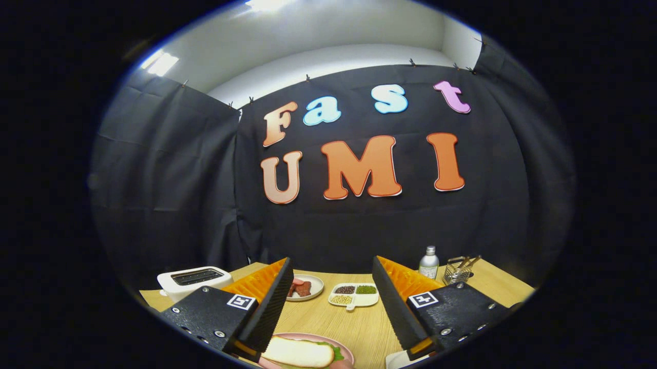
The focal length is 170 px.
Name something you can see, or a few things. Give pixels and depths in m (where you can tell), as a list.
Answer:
- pale bread slice (297, 351)
- bottle (428, 263): 0.380 m
- wooden table (359, 323)
- white toaster (194, 281)
- pink plate (344, 348)
- wire basket (457, 271)

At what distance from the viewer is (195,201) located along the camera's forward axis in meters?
0.807

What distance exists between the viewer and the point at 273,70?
47.28 inches

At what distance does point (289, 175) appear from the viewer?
0.932m

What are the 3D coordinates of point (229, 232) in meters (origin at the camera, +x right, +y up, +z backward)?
(-0.722, -0.333, -0.981)

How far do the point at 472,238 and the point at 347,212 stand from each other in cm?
63.1

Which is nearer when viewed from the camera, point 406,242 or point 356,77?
point 406,242

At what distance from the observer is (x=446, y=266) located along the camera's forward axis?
450 millimetres

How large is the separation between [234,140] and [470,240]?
5.827ft

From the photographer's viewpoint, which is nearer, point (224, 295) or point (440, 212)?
point (224, 295)

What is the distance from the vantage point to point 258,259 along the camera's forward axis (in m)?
1.022

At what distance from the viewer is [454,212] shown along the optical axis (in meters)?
0.590

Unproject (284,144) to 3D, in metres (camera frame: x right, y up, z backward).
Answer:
(-0.305, 0.329, -0.973)

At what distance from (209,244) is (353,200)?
3.202ft

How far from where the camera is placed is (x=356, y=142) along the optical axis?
784mm

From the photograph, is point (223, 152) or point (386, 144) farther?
point (223, 152)

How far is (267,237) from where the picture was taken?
0.996 metres

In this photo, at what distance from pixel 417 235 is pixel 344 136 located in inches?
25.35
